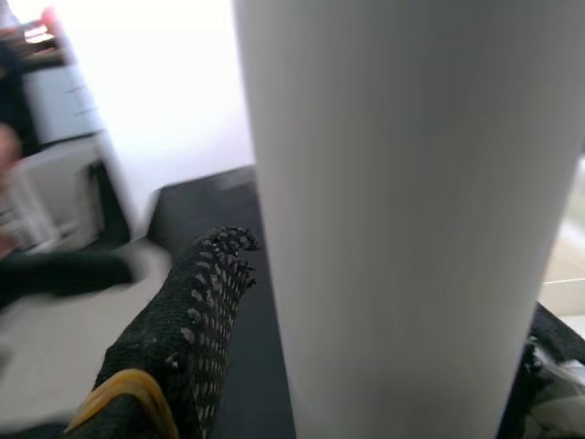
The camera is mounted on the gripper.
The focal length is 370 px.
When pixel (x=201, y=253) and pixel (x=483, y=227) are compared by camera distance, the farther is pixel (x=201, y=253).
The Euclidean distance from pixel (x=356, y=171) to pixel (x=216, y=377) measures four centimetres.
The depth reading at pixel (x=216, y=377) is six centimetres.
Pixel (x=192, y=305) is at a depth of six centimetres.
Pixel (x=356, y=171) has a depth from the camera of five centimetres.
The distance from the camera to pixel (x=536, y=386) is six centimetres.
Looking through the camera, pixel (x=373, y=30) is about four centimetres away.
